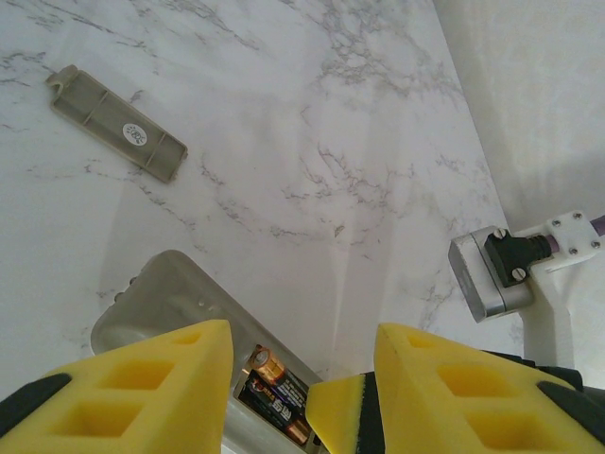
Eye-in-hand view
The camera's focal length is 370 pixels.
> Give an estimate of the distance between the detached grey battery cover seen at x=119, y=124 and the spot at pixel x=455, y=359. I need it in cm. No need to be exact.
Approximately 16 cm.
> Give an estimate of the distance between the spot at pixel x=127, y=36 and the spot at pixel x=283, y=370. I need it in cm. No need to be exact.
Approximately 18 cm.
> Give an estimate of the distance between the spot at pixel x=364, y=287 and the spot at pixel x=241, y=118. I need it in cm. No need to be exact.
Approximately 14 cm.
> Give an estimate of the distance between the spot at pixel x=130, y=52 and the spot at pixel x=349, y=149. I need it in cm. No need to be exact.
Approximately 17 cm.
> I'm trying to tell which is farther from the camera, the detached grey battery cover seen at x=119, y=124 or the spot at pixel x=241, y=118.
The spot at pixel x=241, y=118.
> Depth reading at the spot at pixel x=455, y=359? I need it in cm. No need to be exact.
Approximately 7 cm.
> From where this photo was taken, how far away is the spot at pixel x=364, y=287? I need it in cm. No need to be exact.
Approximately 26 cm.
